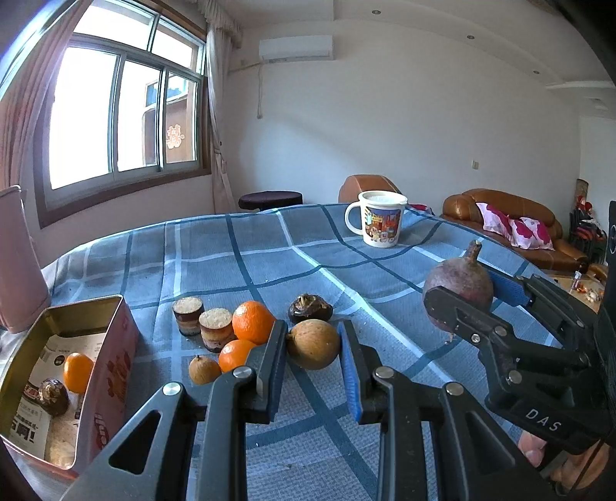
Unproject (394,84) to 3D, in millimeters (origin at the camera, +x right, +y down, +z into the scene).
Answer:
(915, -1964, 1891)

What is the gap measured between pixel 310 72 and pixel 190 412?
2.828 meters

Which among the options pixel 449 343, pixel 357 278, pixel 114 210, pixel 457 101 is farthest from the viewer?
pixel 457 101

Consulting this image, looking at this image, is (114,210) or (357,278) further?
(114,210)

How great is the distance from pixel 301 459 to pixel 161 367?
0.147 meters

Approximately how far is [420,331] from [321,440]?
0.505 ft

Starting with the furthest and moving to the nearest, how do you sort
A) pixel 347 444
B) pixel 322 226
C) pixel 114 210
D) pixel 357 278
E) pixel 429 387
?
pixel 114 210 > pixel 322 226 > pixel 357 278 > pixel 347 444 > pixel 429 387

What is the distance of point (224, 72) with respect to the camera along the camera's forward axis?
1797 mm

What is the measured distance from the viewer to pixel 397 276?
0.346m

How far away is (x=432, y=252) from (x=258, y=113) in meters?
2.548

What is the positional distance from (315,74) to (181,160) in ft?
5.444

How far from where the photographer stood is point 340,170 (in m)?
2.409

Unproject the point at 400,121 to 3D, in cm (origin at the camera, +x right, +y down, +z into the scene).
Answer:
(97.7, -155.1, 208.1)

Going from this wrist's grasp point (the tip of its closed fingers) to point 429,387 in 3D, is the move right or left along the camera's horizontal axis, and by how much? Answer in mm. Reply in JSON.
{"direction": "right", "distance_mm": 44}

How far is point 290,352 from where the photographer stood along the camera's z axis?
10.5 centimetres

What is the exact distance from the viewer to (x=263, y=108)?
7.035 ft

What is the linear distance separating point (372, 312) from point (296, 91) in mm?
2632

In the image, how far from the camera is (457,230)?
15.77 inches

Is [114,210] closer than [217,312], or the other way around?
[217,312]

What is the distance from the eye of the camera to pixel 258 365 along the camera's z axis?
86 mm

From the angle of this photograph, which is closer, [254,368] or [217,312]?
[254,368]

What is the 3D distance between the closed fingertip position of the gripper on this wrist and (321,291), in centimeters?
17.1

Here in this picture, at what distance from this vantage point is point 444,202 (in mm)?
2280

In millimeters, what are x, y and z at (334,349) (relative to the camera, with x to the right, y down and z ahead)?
(11, 39, 105)

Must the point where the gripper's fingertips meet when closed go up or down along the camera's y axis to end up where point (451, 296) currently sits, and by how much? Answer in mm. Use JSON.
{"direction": "up", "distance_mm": 19}

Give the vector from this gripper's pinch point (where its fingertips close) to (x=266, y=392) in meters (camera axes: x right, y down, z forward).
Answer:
(-0.014, 0.008, -0.059)

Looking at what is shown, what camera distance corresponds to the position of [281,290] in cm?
30.7
